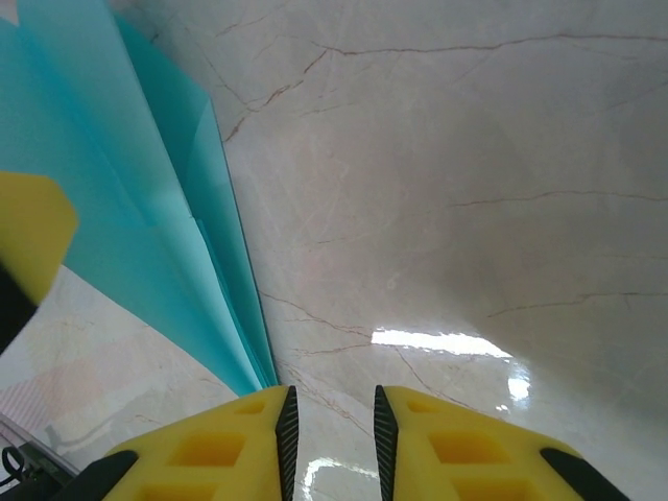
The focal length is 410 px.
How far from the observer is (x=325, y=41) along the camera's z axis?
11.2 cm

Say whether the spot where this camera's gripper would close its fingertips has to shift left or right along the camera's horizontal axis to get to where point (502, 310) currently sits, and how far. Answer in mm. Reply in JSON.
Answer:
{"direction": "right", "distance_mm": 41}

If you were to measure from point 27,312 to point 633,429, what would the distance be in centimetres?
14.1

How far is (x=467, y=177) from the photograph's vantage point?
0.321 feet

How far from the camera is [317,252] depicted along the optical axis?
13.3 centimetres

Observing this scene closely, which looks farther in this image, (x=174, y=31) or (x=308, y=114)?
(x=174, y=31)

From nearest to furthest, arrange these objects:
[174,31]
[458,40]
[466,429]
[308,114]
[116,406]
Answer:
[466,429] → [458,40] → [308,114] → [174,31] → [116,406]

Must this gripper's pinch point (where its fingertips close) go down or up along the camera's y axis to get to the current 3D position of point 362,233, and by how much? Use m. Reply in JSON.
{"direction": "up", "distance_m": 0.041}

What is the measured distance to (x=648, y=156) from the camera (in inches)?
3.00

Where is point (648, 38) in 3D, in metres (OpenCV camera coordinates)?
(0.057, -0.038, 0.072)

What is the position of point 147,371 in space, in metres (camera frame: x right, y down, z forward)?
(-0.105, 0.069, 0.235)

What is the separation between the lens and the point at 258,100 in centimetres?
13.2

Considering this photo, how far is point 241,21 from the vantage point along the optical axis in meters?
0.13

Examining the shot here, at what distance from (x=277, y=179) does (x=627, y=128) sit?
0.09 meters

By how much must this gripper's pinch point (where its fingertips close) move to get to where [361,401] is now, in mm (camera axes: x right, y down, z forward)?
(9, 15, 45)

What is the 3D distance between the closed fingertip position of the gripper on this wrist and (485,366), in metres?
0.04

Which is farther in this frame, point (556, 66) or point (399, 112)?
point (399, 112)

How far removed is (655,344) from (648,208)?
0.093 ft

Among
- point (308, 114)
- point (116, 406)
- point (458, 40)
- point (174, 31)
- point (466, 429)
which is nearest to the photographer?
point (466, 429)

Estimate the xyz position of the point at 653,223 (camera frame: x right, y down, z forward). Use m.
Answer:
(0.063, -0.005, 0.078)

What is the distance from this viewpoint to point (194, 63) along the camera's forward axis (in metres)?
0.15

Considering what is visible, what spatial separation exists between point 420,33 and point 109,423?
325mm

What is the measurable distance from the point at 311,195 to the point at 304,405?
8.1 cm

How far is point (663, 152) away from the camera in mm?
75

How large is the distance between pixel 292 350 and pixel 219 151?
3.05 inches

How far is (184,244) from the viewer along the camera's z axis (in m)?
0.16
